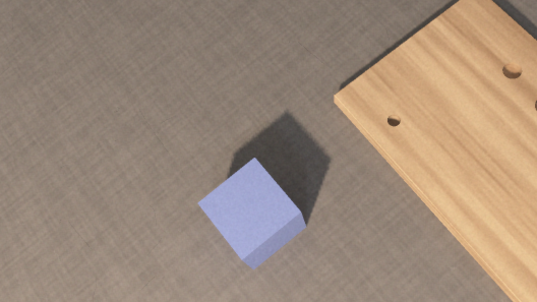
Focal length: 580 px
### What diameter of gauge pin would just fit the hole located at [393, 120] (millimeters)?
8

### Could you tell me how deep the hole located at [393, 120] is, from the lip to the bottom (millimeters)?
9

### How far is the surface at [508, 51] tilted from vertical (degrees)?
90

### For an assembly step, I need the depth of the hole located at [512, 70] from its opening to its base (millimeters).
6

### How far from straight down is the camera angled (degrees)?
20

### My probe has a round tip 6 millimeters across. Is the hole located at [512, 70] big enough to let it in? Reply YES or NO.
YES

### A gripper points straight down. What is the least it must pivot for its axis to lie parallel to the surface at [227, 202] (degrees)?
90

